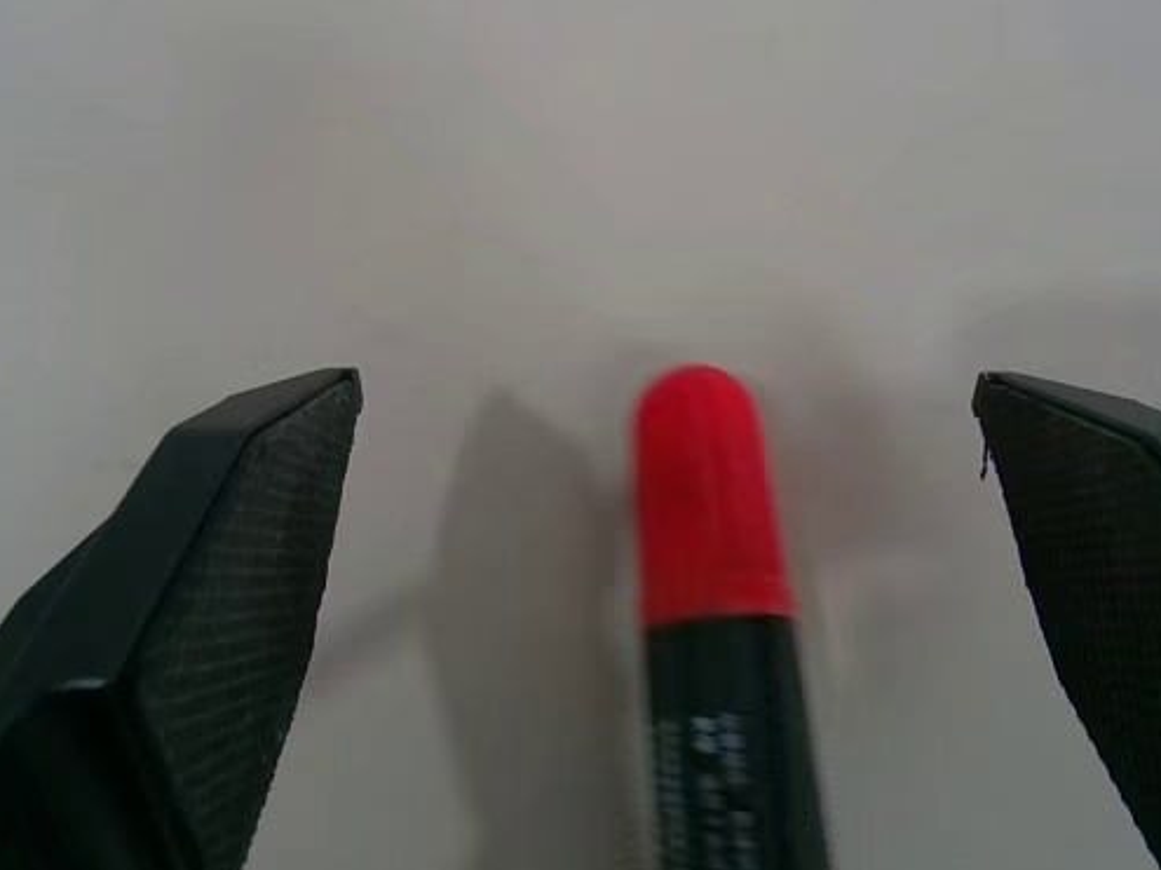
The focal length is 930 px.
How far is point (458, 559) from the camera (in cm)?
11.3
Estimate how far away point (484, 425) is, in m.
0.120
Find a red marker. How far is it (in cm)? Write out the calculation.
Location: (704, 510)
Edge pixels: (646, 636), (791, 623)
Span in pixels = sqrt((791 - 646)^2 + (636 - 623)^2) = 146 px
Physical span ≈ 1.5 cm
Distance from the camera = focal length * physical span / span in pixels = 930 * 1.5 / 146 = 9.6 cm
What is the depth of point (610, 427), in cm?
11.9
